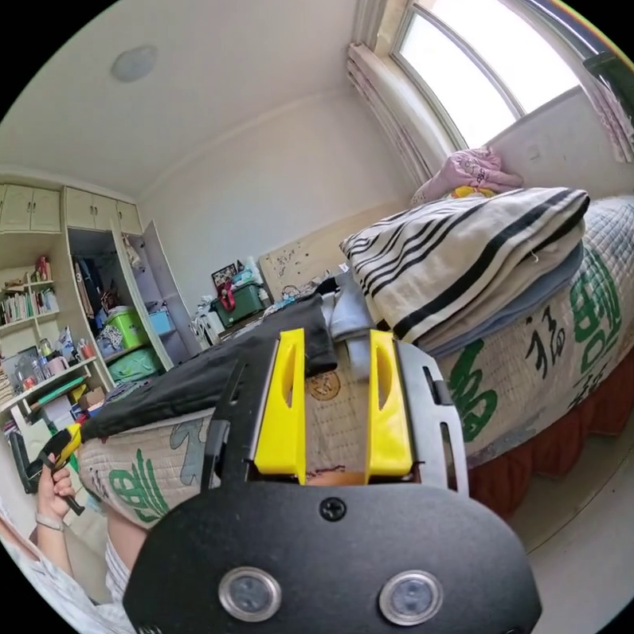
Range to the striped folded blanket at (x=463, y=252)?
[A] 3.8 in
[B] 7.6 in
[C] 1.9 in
B
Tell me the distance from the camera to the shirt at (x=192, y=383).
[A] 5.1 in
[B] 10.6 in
B
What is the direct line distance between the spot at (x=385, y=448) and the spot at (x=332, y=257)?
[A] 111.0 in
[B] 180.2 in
A
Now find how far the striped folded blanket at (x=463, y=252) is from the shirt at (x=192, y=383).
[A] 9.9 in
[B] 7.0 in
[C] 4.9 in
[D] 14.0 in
D
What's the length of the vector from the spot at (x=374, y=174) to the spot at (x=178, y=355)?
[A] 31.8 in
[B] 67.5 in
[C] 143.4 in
C
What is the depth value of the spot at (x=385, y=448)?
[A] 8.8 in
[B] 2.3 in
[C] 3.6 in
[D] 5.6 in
B
